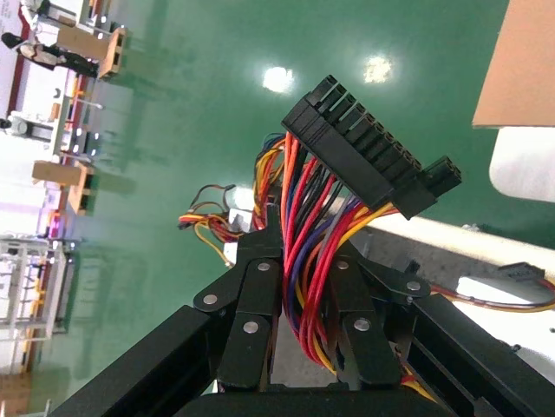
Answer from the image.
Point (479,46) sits 139.3 centimeters from the camera.
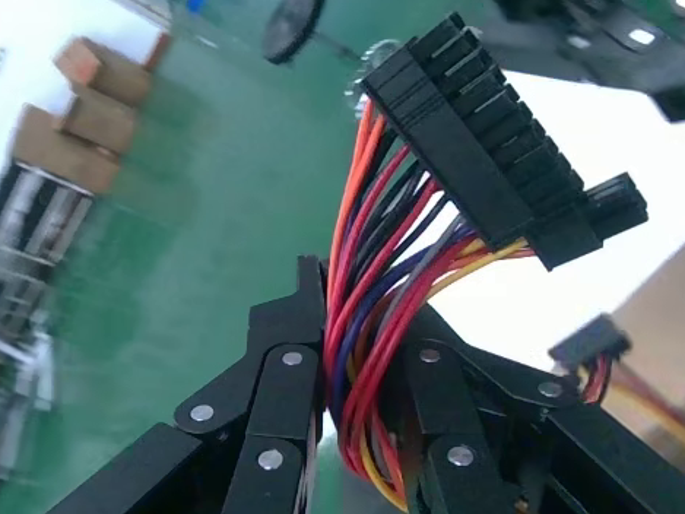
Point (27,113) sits 386.9 centimeters from the camera.
